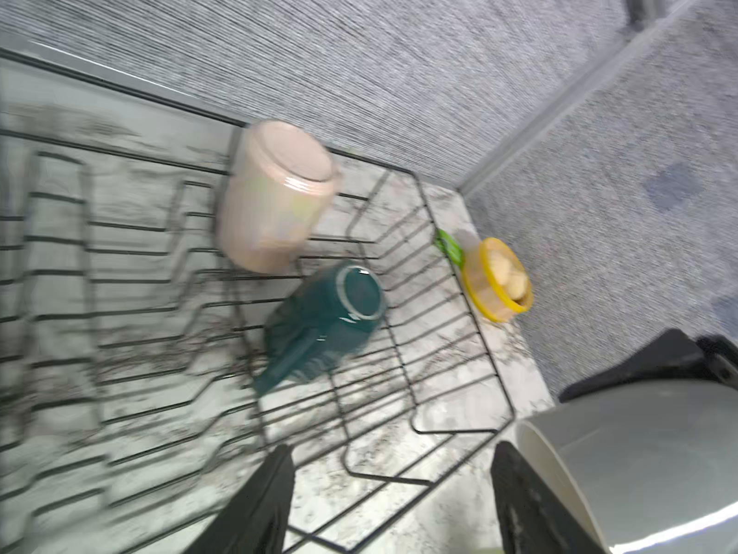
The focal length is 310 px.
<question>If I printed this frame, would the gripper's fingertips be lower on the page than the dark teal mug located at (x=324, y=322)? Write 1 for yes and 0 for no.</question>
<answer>1</answer>
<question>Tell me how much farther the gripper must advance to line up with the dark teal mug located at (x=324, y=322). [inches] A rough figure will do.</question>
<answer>5</answer>
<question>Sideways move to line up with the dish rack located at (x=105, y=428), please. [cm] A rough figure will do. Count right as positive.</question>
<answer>-20</answer>
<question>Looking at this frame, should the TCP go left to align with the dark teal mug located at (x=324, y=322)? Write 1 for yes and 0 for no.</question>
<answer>1</answer>
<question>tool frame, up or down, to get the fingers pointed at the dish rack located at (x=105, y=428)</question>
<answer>down</answer>
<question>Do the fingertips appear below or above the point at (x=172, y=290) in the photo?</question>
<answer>below</answer>
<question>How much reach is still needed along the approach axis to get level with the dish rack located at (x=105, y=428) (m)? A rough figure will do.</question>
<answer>0.09</answer>
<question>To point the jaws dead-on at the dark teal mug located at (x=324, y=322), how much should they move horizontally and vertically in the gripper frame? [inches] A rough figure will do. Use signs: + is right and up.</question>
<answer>-2, -2</answer>
